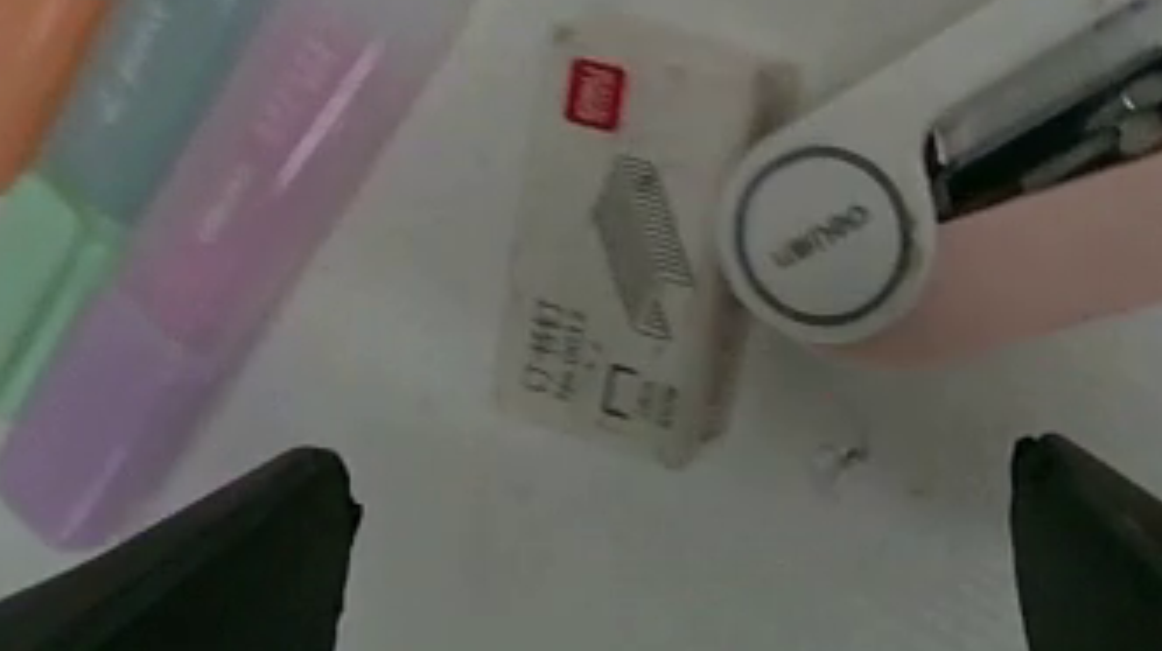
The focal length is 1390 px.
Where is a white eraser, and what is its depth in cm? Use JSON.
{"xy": [624, 323], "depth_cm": 18.4}
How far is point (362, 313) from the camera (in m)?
0.21
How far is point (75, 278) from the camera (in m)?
0.22
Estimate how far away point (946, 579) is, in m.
0.19
